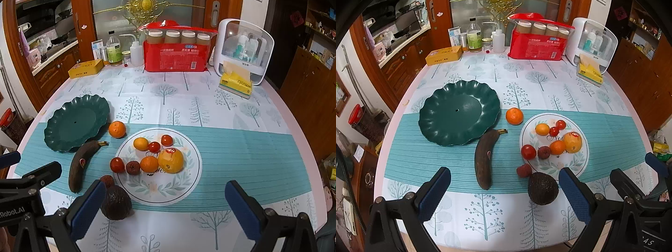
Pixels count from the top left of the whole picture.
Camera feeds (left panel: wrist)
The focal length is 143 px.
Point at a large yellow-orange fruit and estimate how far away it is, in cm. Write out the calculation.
Pixel: (171, 161)
Edge pixels: (157, 162), (183, 158)
Span in the image = √((183 - 157)² + (162 - 158)²) = 26 px
Physical span ≈ 5.2 cm
Distance from the camera = focal length · physical span / span in the image = 143 · 5.2 / 26 = 28.6 cm
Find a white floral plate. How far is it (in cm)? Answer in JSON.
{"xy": [188, 179], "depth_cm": 29.8}
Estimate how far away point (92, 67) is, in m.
0.571
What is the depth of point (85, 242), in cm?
19.9
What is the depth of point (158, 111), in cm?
42.8
